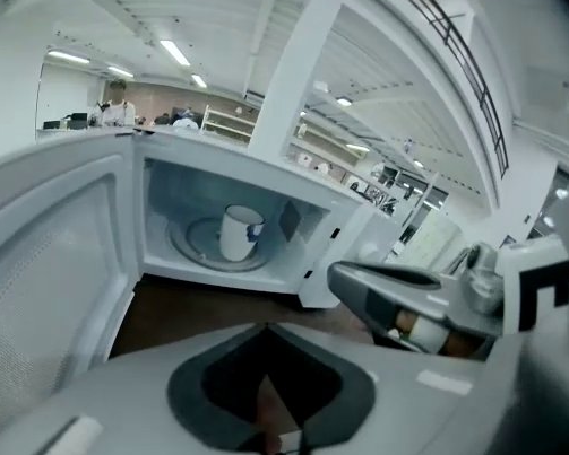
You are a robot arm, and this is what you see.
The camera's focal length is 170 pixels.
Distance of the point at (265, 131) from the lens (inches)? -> Approximately 42.9in
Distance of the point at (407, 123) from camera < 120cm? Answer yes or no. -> No
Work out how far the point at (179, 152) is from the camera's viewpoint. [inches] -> Approximately 6.7in
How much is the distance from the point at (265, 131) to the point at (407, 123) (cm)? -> Approximately 312.1cm
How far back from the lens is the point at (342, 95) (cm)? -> Approximately 279.3cm
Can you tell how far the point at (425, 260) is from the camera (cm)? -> Approximately 378.6cm
